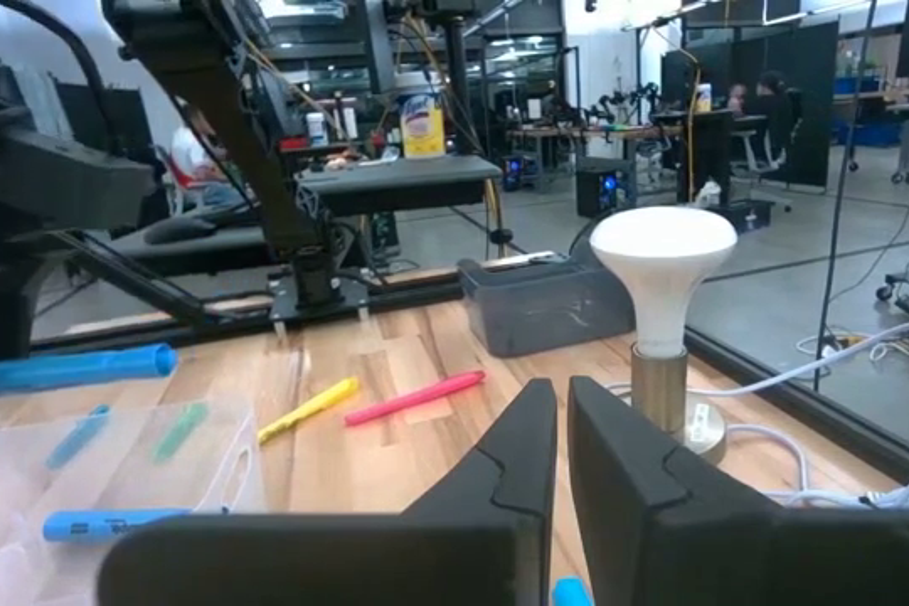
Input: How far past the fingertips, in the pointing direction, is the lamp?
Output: 0.231 m.
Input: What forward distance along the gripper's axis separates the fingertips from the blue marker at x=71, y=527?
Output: 0.180 m.
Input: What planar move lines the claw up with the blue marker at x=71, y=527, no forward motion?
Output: Left 0.295 m, down 0.202 m.
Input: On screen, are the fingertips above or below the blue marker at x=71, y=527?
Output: Above.
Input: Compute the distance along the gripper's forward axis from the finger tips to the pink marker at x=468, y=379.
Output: 0.372 m.
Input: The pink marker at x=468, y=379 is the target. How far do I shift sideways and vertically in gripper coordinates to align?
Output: Left 0.051 m, down 0.195 m.
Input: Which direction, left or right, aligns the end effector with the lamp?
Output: Right.
